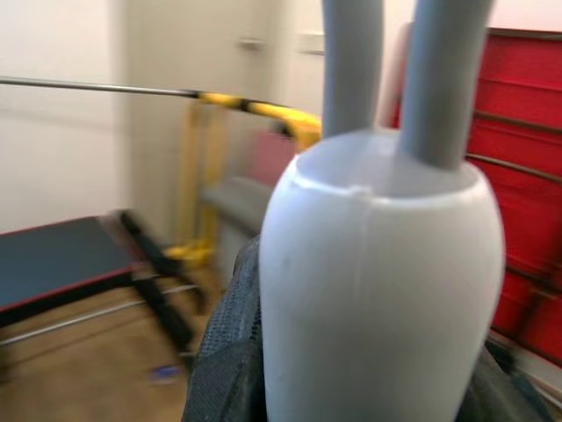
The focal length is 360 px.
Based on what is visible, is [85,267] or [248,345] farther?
[85,267]

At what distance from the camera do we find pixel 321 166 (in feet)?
0.208

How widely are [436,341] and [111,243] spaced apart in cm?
97.1

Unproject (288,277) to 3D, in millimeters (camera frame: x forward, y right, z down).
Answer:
(60, 1, 12)

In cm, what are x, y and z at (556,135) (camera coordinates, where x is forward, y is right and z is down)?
(85.4, 66.3, -17.0)

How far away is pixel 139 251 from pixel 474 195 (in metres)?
0.958

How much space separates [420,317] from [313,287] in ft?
0.057

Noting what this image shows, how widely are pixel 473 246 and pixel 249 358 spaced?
42 mm

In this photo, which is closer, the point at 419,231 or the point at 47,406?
the point at 419,231

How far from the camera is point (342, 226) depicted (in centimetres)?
5.6

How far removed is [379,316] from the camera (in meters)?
0.055

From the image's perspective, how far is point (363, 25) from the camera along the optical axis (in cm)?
5.8

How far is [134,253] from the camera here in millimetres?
905

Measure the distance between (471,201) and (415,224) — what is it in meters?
0.012

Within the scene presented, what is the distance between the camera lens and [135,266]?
86.8cm

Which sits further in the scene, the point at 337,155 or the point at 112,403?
the point at 112,403

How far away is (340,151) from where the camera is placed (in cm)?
6.5

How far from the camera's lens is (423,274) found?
5.5cm

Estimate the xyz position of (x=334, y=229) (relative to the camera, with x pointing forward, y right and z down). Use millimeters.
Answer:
(56, 8, 4)

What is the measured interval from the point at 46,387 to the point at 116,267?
0.407 metres

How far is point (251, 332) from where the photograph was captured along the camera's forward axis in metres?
0.064
